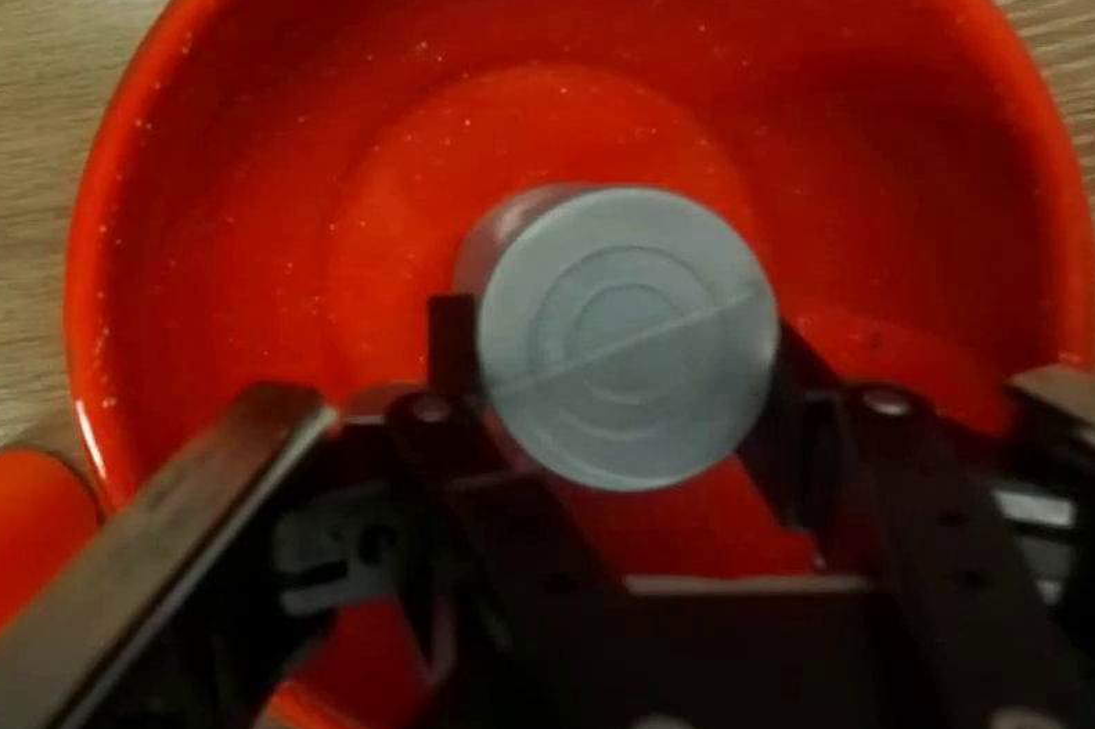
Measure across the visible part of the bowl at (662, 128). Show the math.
True span ≈ 14.6 cm
Edge pixels: (84, 175), (1049, 97)
Span in the image = sqrt((1049 - 84)^2 + (175 - 97)^2) = 968 px
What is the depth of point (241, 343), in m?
0.21
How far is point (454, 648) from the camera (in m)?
0.10
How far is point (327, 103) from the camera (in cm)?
20.4
